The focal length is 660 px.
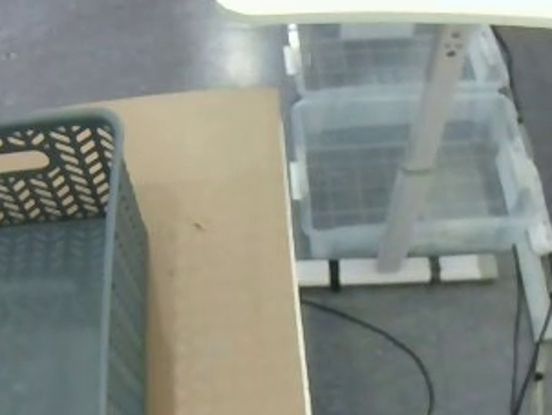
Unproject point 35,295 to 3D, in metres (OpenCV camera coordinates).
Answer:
(-0.191, 0.065, 0.500)

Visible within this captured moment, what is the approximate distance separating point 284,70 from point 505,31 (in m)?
0.675

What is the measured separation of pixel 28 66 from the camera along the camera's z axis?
1.836m

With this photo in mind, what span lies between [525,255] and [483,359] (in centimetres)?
27.5

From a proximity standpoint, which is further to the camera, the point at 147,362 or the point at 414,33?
the point at 414,33

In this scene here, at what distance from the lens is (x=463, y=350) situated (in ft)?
4.450

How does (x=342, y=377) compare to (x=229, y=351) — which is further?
(x=342, y=377)

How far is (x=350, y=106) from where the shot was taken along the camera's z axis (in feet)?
5.015

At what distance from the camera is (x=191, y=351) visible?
47.3 centimetres

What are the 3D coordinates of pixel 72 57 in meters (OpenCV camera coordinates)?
(-0.592, -0.441, 1.842)

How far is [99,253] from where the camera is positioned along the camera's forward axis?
515 mm

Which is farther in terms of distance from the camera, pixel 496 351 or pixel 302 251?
pixel 302 251

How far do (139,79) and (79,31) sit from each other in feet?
1.001

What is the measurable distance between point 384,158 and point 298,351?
1.177m

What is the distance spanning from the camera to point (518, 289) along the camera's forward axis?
1423 mm

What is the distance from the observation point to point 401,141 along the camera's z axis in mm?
1609

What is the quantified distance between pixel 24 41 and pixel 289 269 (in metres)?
1.693

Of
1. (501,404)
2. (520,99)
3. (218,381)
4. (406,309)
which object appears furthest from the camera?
(520,99)

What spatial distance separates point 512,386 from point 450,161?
57.4 centimetres

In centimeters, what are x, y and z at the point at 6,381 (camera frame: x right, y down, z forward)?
(-20.7, 12.5, 46.5)

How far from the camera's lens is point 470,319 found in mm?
1392

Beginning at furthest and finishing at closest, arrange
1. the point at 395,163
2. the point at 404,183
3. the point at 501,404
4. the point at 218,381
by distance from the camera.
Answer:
the point at 395,163 > the point at 501,404 > the point at 404,183 > the point at 218,381

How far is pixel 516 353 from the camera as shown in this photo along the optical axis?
1.343 m
